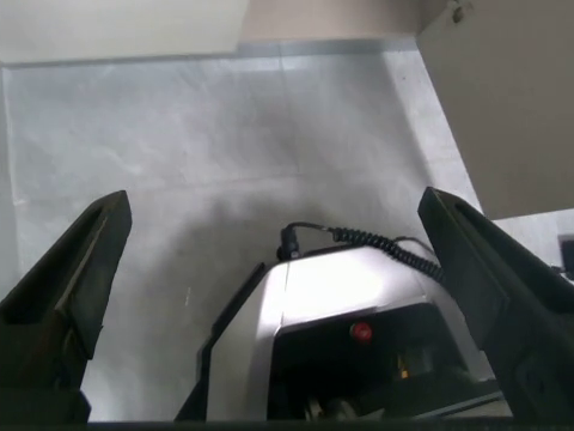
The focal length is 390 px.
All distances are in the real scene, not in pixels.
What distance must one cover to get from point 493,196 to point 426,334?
1.127 ft

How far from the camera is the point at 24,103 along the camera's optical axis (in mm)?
708

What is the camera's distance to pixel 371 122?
910 mm

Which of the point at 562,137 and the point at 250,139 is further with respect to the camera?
the point at 250,139

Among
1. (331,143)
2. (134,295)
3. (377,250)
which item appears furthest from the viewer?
(331,143)

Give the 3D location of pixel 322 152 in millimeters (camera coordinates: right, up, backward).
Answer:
(73, 136, -865)

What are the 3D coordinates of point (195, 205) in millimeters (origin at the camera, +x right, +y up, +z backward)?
(-186, 20, -774)

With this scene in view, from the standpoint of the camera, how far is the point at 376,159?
35.36 inches

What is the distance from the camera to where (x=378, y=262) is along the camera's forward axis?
1.900 ft

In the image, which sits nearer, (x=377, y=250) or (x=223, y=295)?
(x=377, y=250)

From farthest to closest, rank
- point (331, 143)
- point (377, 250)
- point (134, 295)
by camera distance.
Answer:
1. point (331, 143)
2. point (134, 295)
3. point (377, 250)

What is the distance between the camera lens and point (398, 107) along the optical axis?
3.070ft

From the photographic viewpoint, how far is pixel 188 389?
0.724m

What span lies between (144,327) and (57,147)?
1.259ft

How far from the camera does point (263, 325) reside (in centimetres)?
53.1

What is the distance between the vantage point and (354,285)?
568 millimetres

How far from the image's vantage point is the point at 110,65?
0.763 metres

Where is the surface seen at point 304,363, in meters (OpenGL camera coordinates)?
(0.022, -0.203, -0.540)

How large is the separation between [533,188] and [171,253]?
0.656 meters

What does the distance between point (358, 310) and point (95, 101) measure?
24.77 inches

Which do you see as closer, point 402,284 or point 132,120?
point 402,284

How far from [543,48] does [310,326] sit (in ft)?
1.776

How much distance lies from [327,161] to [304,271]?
1.222 ft
